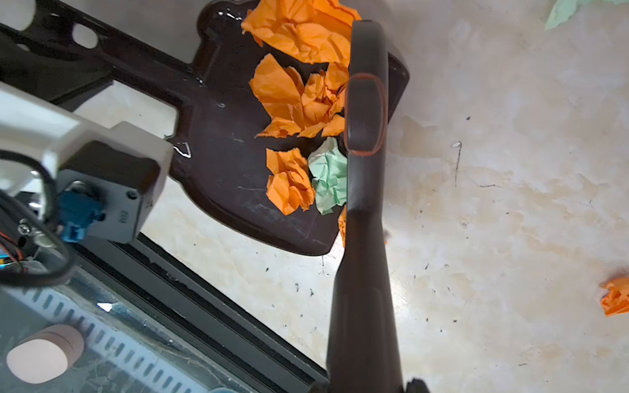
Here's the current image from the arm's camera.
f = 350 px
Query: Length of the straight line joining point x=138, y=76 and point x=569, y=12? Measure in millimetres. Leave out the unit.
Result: 311
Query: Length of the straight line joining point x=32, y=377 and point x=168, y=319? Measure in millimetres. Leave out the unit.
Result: 127
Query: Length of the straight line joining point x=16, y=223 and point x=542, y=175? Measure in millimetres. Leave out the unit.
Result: 450
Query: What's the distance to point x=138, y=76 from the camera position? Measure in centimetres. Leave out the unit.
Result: 26.7
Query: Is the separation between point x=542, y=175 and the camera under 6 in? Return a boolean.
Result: False
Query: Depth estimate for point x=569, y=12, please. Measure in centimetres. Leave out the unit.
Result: 22.9
